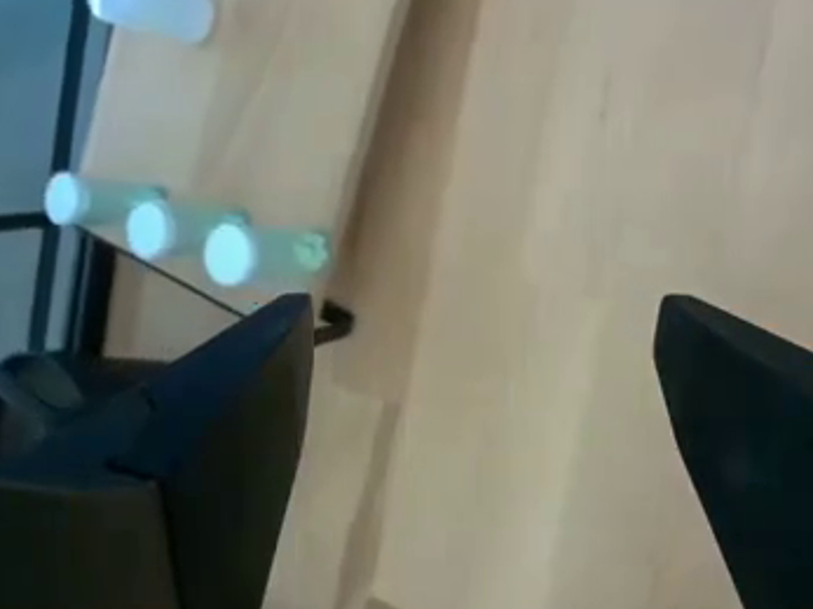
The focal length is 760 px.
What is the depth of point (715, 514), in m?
0.090
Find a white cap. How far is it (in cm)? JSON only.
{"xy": [233, 249], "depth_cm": 32.7}
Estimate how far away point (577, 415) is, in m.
0.357
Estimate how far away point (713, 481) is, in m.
0.089
